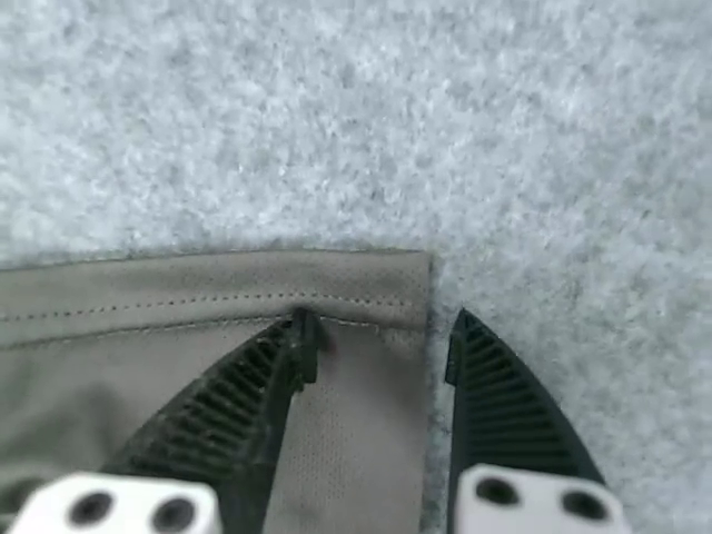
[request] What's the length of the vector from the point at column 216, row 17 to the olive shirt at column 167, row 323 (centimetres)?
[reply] 7.1 cm
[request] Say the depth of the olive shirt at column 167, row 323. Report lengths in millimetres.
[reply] 126 mm
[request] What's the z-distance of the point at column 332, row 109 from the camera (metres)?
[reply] 0.108 m
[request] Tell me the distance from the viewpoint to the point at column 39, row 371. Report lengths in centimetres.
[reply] 13.1 cm
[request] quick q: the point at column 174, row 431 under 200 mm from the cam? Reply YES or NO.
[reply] YES
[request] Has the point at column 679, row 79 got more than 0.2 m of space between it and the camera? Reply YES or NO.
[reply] NO
